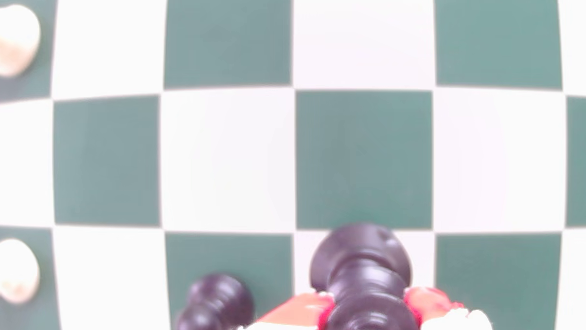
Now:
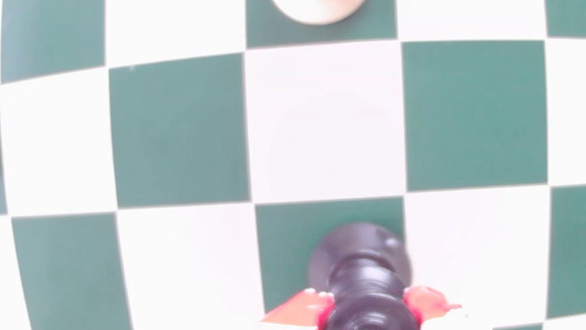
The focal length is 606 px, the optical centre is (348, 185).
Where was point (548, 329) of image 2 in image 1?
[569, 230]
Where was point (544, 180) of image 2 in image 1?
[559, 82]
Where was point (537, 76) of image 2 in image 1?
out of view
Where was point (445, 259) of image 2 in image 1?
[470, 148]
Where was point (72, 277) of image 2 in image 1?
[106, 158]
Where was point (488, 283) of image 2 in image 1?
[510, 175]
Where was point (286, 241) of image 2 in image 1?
[321, 121]
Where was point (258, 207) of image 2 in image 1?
[297, 88]
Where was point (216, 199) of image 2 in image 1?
[258, 81]
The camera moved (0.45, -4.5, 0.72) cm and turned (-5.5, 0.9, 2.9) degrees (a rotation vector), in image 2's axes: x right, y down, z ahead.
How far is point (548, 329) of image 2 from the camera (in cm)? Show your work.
Same point in image 1: (569, 230)
Lens distortion: too large to triangulate
Depth by eye: about 15.2 cm
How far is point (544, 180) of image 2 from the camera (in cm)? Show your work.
Same point in image 1: (559, 82)
Lens distortion: too large to triangulate
Depth by eye: about 14.6 cm
